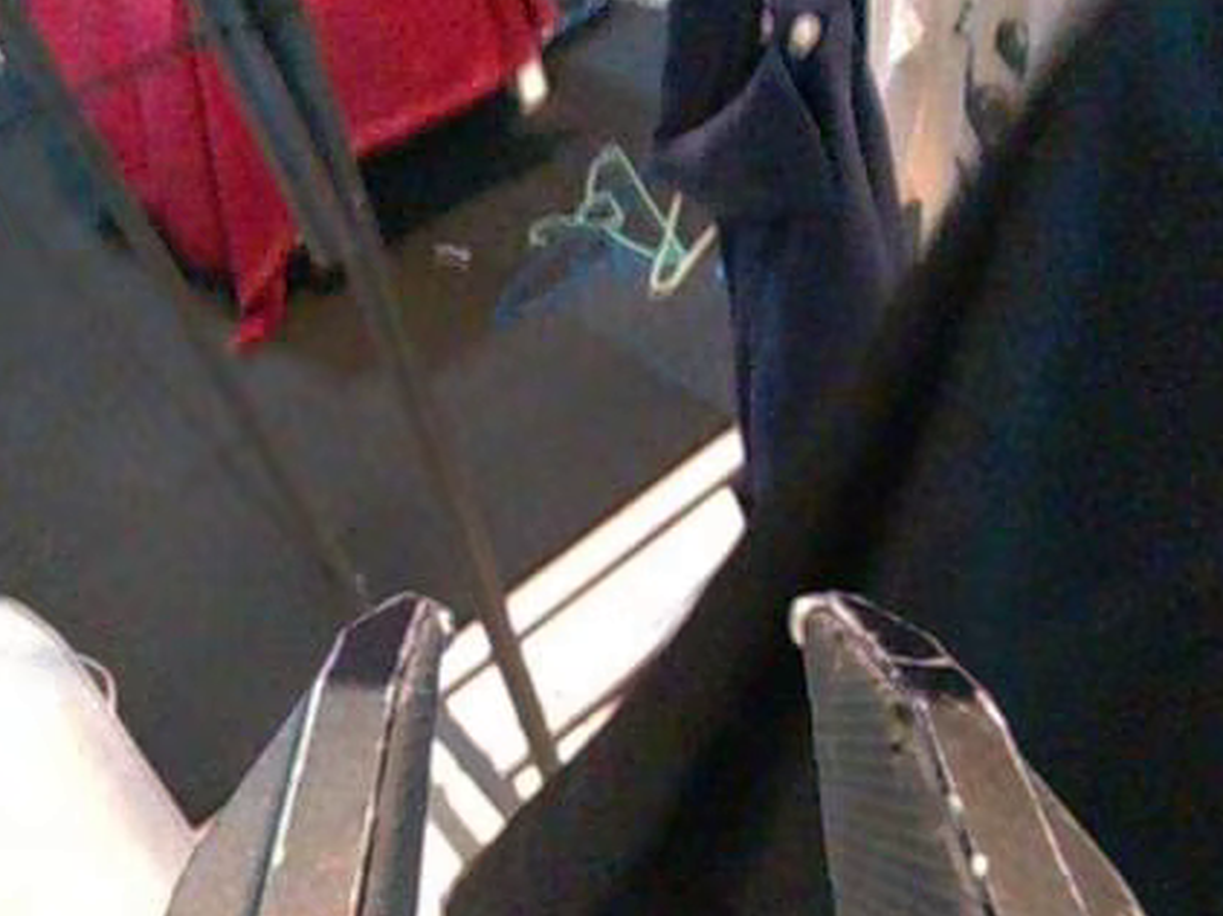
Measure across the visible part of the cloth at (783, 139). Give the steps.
Actual size ≈ 10.9 cm
Edge pixels: (656, 141), (885, 139)
Size in the image = √((885 − 656)² + (141 − 139)²) = 229 px
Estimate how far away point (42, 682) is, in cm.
88.4
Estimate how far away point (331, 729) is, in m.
0.09
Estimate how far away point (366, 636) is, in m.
0.10
